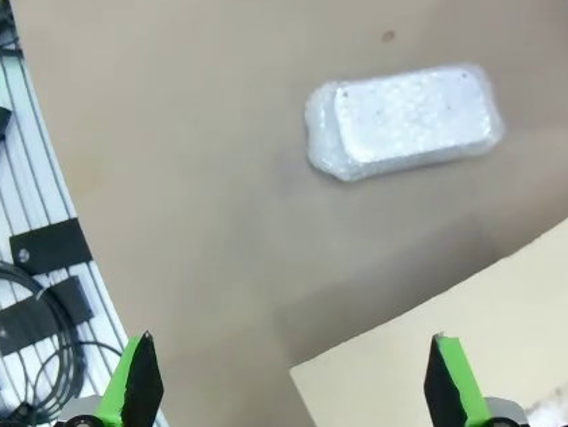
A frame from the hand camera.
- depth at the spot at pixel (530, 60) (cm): 46.3
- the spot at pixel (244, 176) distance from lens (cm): 45.3
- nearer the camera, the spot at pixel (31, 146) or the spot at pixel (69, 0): spot at pixel (69, 0)
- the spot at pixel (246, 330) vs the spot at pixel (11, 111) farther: spot at pixel (11, 111)
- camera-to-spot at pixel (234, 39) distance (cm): 46.8
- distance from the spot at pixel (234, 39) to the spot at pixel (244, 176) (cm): 14.1
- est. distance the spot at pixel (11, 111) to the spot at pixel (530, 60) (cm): 67.4
